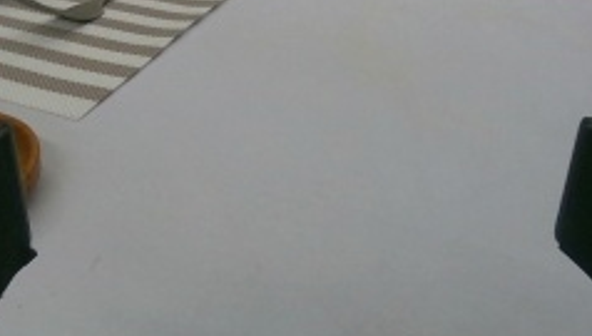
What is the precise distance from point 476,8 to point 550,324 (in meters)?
0.23

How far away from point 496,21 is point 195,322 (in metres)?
0.26

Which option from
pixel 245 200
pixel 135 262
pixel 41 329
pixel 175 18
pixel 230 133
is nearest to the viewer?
pixel 41 329

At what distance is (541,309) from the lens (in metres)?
0.16

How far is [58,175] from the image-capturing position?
0.656ft

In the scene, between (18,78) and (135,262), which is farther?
(18,78)

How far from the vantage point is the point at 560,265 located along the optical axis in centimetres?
17.8

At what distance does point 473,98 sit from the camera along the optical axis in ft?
0.84

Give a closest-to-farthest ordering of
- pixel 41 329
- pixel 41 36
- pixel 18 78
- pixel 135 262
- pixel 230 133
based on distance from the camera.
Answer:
pixel 41 329, pixel 135 262, pixel 230 133, pixel 18 78, pixel 41 36

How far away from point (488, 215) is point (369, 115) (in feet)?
0.23

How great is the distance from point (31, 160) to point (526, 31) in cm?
27.0

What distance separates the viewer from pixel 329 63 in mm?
278

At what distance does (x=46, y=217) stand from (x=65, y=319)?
0.04 meters

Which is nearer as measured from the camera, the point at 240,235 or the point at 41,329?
the point at 41,329

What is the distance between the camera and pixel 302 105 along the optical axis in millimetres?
245

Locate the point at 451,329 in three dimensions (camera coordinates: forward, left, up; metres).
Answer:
(0.157, -0.043, -0.045)

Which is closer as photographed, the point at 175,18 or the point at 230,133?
the point at 230,133

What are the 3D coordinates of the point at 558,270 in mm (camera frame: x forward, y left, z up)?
(175, -81, -31)

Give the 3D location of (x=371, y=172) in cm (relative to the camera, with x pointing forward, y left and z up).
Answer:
(21.0, -2.8, -0.2)

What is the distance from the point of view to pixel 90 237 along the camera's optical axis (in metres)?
0.18

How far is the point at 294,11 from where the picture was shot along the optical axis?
327 millimetres

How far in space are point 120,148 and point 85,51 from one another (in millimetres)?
90

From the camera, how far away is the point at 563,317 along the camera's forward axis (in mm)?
162
